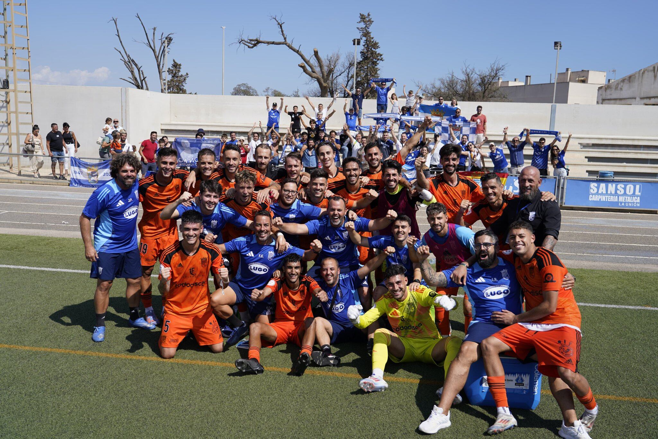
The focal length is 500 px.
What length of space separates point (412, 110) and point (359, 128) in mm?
3261

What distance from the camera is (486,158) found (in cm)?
2558

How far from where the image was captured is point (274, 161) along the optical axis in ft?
58.7

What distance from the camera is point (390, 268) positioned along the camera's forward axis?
534cm

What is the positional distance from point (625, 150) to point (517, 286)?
2535 centimetres

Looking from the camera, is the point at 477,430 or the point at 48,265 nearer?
the point at 477,430

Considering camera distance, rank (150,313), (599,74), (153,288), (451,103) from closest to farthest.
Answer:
1. (150,313)
2. (153,288)
3. (451,103)
4. (599,74)

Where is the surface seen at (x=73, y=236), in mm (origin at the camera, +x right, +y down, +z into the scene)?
(-5871, 380, 11539)

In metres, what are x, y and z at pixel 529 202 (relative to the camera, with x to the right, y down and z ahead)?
(2.42, -0.20, 6.05)

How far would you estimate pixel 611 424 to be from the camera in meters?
4.40

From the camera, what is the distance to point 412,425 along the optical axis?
4.39 meters

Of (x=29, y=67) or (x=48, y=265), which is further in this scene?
(x=29, y=67)

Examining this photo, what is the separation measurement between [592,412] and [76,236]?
10.9m

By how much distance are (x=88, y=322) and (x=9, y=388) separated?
177cm

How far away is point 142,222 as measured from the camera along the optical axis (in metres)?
6.67

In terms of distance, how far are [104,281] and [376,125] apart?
49.3 ft

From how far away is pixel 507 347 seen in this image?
461 cm

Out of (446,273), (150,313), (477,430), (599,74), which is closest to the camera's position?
(477,430)

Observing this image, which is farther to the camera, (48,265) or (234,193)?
(48,265)

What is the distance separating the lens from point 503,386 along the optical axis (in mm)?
4480

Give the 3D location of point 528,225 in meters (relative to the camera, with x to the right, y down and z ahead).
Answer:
(1.93, 0.05, 4.87)

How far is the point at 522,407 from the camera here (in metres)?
4.70

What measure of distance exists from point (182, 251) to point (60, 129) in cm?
2743
